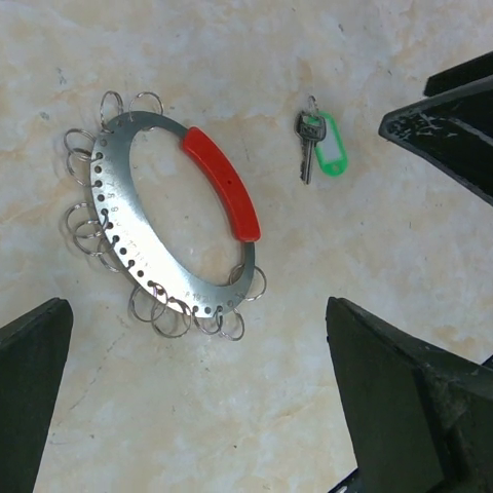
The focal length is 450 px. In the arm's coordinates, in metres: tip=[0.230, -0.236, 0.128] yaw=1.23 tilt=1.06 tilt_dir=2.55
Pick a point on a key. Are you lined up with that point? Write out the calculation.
Key: at (310, 128)
Spot straight below the gripper: (115, 306)
Error right in the image ≈ 0.135 m
Error up in the image ≈ 0.128 m
Image right, in the arm's axes = (cos(yaw), sin(yaw)) = (cos(1.23), sin(1.23)) = (0.334, 0.942)
Image up, in the arm's axes = (-sin(yaw), cos(yaw)) = (-0.942, 0.334)
Move = error right × image right + error up × image up = 0.135 × (0.334, 0.942) + 0.128 × (-0.942, 0.334) = (-0.075, 0.170) m
New position = tip + move = (0.230, -0.236) + (-0.075, 0.170) = (0.155, -0.066) m
Length of the move = √((-0.075)² + 0.170²) = 0.186 m
Lined up (within 0.02 m)? 0.186 ≥ 0.02, so no
